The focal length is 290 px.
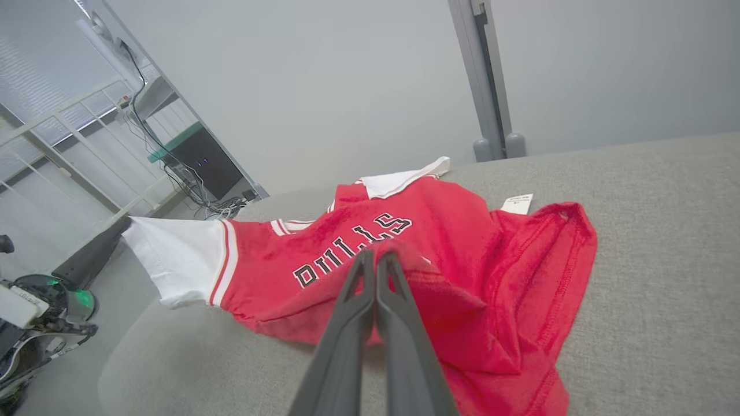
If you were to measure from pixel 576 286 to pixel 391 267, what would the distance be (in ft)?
0.614

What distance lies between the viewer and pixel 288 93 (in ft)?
2.692

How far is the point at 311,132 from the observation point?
891 mm

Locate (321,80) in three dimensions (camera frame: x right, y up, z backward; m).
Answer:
(-0.126, 0.393, -0.742)

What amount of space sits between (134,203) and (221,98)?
6.731 feet

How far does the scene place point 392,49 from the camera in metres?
0.616

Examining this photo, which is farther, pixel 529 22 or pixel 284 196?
pixel 284 196

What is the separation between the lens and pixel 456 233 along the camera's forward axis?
26.5 cm

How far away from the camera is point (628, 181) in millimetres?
262

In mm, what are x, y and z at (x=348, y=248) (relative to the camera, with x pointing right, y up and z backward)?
(-26, -23, -347)

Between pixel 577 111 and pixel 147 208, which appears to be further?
pixel 147 208

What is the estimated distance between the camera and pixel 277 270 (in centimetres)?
34.4

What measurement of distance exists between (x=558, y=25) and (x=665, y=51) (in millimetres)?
170

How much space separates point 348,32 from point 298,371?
67.9 cm

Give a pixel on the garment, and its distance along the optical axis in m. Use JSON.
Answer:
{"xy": [463, 242], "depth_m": 0.252}

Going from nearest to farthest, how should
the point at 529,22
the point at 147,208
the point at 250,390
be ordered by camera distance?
the point at 250,390, the point at 529,22, the point at 147,208

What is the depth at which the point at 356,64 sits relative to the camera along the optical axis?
0.672m

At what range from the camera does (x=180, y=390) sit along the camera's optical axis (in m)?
0.333
